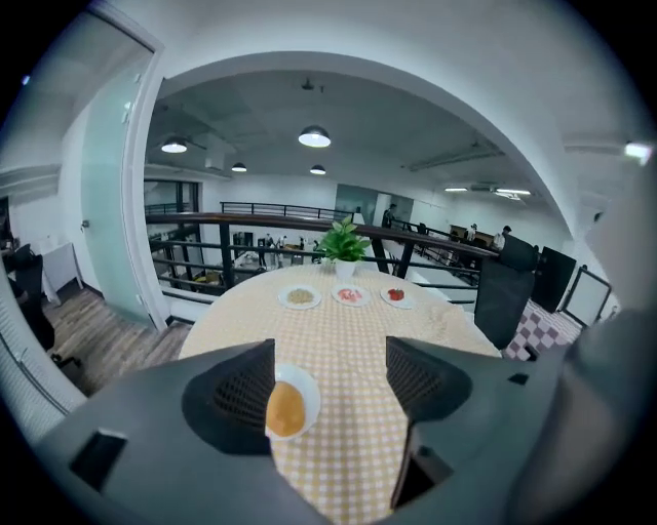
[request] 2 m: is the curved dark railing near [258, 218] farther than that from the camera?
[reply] No
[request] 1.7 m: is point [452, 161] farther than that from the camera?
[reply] Yes
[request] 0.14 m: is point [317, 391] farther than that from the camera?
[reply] Yes
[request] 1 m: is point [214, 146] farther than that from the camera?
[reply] Yes
